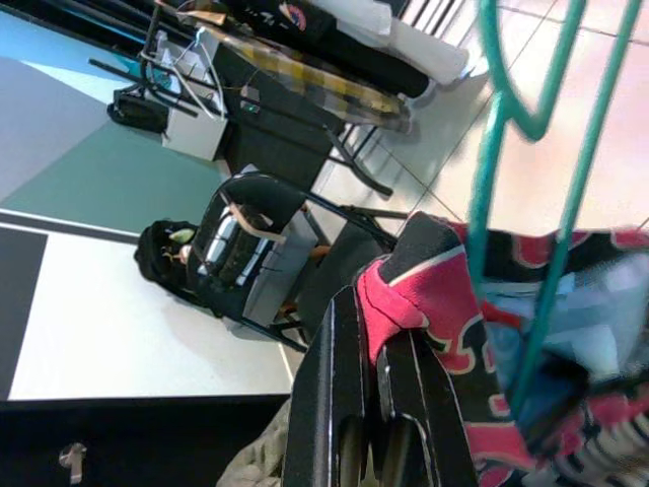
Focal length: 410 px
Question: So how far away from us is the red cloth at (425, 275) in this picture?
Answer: Roughly 0.079 meters.

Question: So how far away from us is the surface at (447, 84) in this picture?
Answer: Roughly 1.223 meters.

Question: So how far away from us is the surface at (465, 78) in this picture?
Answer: Roughly 1.203 meters.

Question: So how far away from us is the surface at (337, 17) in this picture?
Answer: Roughly 1.042 meters.

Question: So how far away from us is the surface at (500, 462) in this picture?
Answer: Roughly 0.098 meters.

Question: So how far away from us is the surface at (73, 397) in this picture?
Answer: Roughly 1.112 meters.

